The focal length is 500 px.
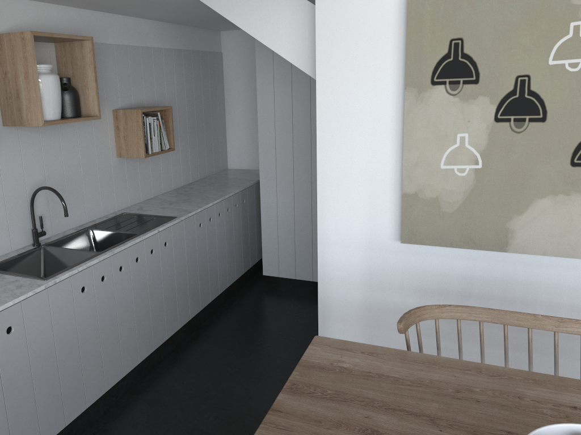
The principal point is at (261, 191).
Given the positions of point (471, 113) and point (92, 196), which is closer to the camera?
point (471, 113)

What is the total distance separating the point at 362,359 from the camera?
163 cm

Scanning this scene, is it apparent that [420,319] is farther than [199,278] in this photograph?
No

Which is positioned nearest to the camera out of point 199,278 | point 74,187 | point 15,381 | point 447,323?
point 15,381

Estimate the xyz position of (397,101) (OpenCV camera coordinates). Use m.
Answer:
(0.68, -0.45, 2.52)

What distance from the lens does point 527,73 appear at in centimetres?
223

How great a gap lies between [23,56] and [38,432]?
1.86 m

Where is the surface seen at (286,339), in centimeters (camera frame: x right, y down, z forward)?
(18, 105, 353)

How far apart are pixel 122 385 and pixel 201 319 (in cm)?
94

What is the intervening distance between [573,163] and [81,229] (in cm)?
276

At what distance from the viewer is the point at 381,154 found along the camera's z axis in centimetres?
261

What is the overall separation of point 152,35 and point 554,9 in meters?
2.85

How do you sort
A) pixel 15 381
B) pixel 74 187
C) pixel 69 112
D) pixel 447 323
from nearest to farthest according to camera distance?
pixel 15 381 < pixel 447 323 < pixel 69 112 < pixel 74 187

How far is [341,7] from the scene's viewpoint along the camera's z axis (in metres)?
2.53

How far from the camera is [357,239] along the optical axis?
2757mm

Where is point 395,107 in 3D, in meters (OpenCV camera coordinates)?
(0.67, -0.42, 2.53)

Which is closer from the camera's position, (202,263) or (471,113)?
(471,113)

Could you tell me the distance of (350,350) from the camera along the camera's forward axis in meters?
1.69

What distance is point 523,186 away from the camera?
2.33m

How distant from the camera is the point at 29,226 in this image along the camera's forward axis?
9.70ft

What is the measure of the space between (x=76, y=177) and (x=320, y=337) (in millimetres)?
2162

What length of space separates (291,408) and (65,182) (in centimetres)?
234

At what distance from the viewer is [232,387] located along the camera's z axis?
3004 millimetres
